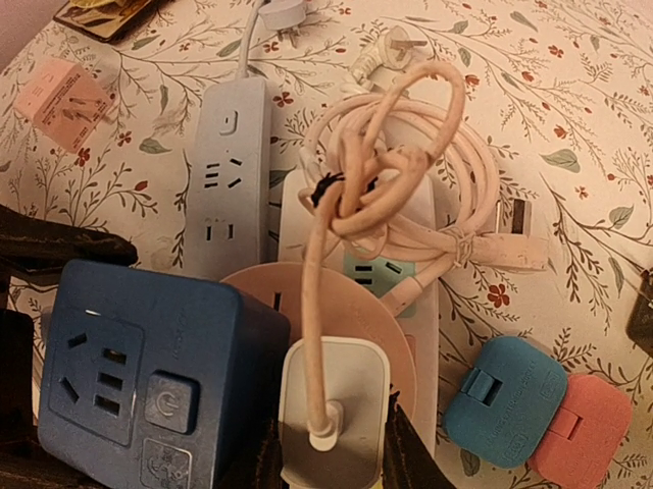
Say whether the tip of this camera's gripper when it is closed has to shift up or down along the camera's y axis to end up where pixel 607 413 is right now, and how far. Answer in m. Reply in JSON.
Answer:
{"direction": "down", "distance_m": 0.046}

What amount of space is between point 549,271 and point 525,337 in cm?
4.4

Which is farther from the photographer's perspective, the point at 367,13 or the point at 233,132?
the point at 367,13

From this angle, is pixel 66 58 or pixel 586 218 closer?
pixel 586 218

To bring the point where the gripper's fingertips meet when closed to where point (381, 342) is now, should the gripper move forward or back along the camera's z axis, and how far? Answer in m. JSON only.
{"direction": "forward", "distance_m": 0.024}

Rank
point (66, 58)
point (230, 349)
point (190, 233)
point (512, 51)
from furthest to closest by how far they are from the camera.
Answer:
point (66, 58), point (512, 51), point (190, 233), point (230, 349)

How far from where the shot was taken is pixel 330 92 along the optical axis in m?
0.232

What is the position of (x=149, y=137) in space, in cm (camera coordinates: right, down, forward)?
(-13.7, -8.1, 23.6)

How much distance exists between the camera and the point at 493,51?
9.30 inches

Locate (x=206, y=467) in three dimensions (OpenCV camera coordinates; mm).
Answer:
(-26, 49, 61)

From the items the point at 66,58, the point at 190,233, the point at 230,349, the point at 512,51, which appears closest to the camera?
the point at 230,349

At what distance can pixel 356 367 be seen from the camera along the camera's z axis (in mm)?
82

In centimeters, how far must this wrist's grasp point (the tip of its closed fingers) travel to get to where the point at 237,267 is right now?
9.9

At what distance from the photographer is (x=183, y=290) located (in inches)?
2.93

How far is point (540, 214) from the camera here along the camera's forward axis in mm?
193

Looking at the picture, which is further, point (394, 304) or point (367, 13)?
point (367, 13)

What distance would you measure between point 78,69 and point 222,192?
0.178m

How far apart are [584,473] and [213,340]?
21.1 cm

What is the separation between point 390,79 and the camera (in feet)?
0.760

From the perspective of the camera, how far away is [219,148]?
0.193m

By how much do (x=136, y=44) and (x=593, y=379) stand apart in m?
0.463

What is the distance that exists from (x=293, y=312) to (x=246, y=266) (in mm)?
58

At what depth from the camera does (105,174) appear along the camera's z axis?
0.230m

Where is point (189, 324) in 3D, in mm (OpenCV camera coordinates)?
(-31, 18, 72)

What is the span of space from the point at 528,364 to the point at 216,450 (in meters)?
0.158

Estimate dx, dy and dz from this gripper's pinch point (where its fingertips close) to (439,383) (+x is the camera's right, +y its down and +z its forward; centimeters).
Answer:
(5.9, 2.4, 7.7)

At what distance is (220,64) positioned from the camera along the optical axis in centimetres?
25.2
